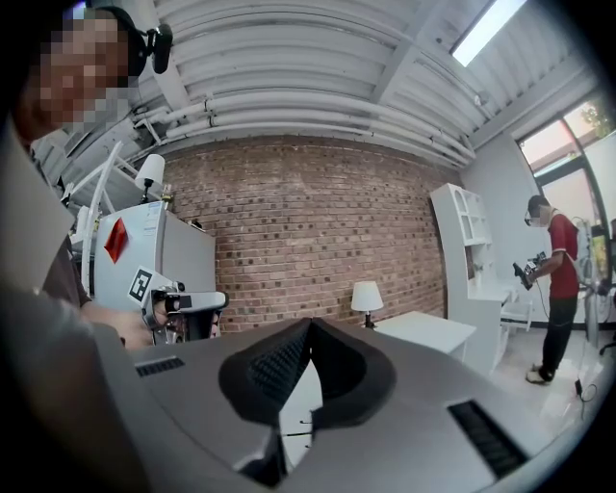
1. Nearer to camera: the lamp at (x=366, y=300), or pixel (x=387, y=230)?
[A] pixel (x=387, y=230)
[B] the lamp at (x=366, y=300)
[B] the lamp at (x=366, y=300)
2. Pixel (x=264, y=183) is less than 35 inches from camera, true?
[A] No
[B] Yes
[A] No
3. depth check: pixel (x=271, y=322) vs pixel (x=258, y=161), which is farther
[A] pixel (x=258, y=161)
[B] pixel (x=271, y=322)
[A] pixel (x=258, y=161)
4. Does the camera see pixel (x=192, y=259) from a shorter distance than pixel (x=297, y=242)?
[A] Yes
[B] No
[A] Yes
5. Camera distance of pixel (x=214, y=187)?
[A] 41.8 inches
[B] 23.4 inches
[A] 41.8 inches
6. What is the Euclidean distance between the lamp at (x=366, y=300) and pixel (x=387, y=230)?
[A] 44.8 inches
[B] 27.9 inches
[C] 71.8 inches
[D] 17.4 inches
[B] 27.9 inches
